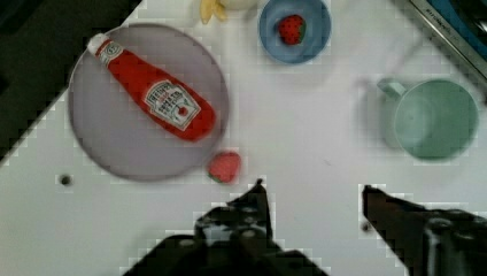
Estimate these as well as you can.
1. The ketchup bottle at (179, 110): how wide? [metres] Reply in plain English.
The width across the ketchup bottle at (179, 110) works out to 0.061 m.
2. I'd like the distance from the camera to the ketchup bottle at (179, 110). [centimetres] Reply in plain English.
Looking through the camera, the ketchup bottle at (179, 110) is about 50.7 cm away.
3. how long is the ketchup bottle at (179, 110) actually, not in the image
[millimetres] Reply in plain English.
Measured end to end, the ketchup bottle at (179, 110) is approximately 230 mm.
